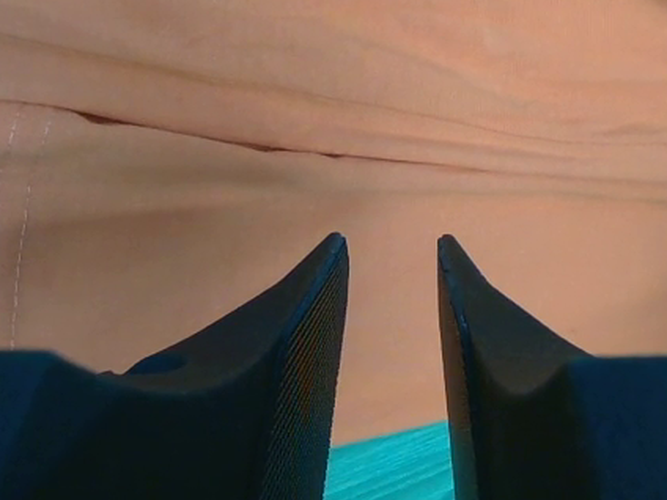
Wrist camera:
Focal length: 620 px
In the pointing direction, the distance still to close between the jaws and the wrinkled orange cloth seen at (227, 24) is 6.2 centimeters.
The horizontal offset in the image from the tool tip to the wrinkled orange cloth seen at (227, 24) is 4.7 centimeters left.
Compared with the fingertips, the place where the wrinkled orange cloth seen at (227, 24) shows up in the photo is higher.
